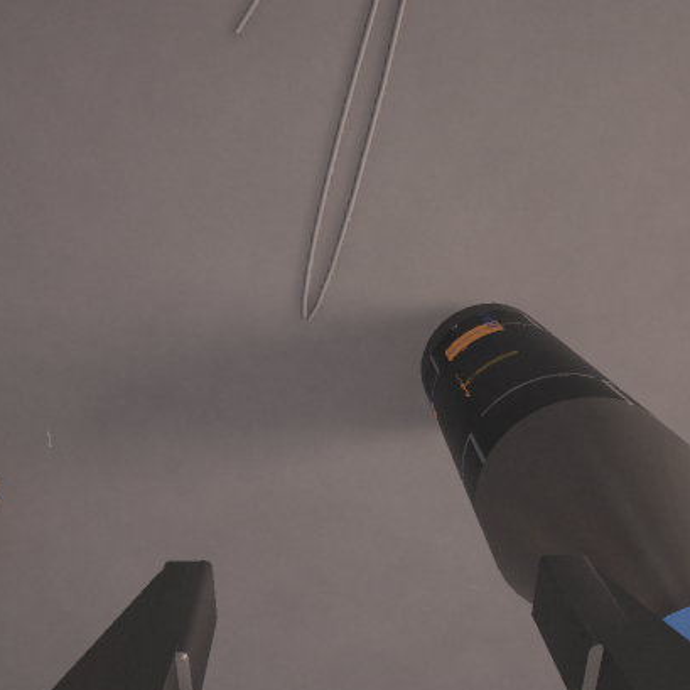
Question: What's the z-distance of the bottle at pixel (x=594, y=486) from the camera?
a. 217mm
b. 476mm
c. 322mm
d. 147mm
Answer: d.

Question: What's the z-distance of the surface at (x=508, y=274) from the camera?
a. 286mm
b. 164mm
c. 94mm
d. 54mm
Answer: a.

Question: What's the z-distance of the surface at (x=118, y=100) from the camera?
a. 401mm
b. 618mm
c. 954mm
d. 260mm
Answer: d.

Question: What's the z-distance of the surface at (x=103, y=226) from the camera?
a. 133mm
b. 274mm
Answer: b.

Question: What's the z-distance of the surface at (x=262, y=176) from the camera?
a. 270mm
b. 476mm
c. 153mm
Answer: a.

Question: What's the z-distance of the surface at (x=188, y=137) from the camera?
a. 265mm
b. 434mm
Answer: a.

